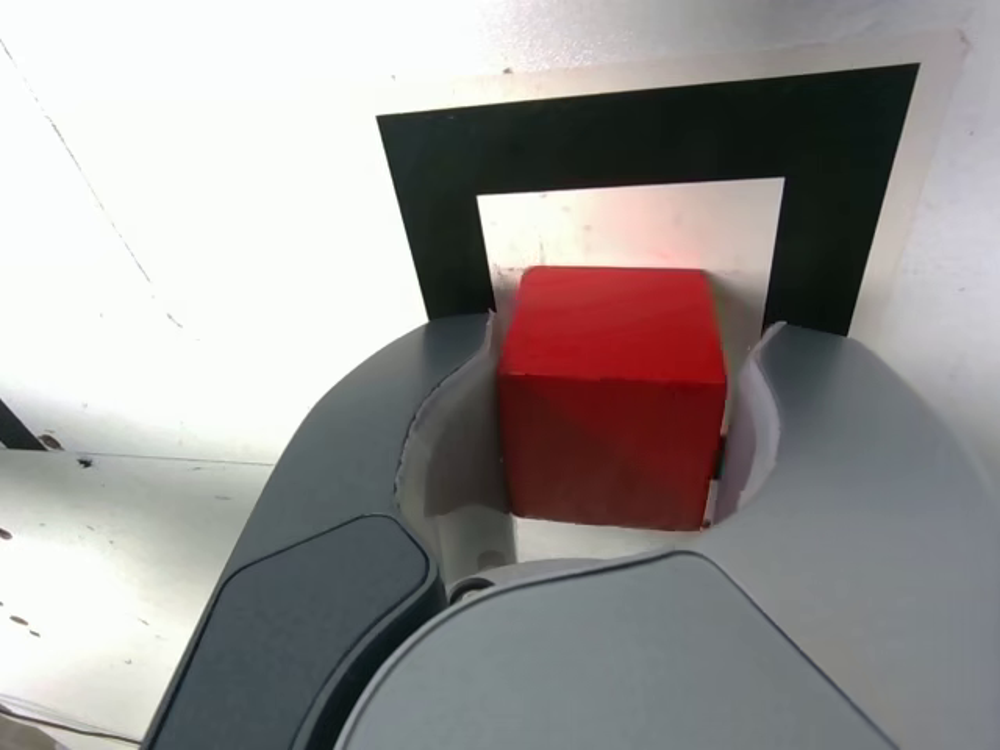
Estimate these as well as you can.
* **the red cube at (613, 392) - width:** 40 millimetres
